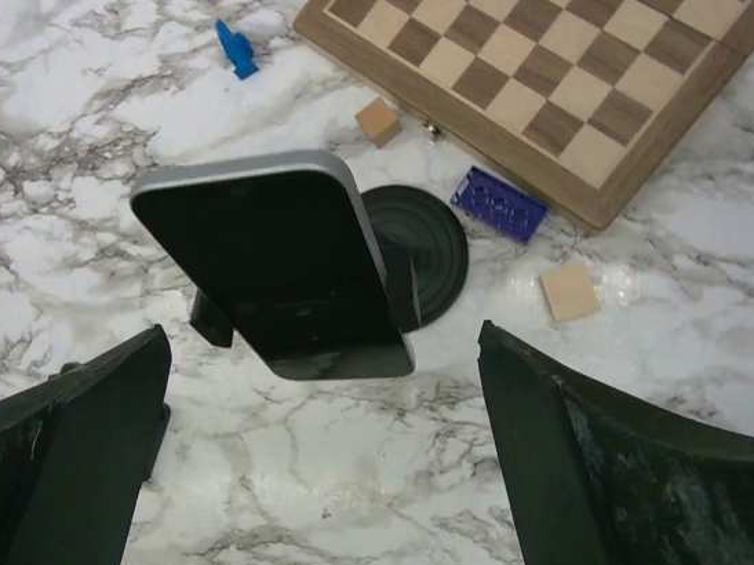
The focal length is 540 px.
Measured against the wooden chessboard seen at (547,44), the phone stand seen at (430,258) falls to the left in the image.
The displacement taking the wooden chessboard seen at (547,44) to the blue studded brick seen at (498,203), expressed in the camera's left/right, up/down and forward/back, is 3.2 centimeters to the left, 11.0 centimeters down and 1.5 centimeters forward.
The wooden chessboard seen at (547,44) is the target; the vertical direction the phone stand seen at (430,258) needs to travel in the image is up.
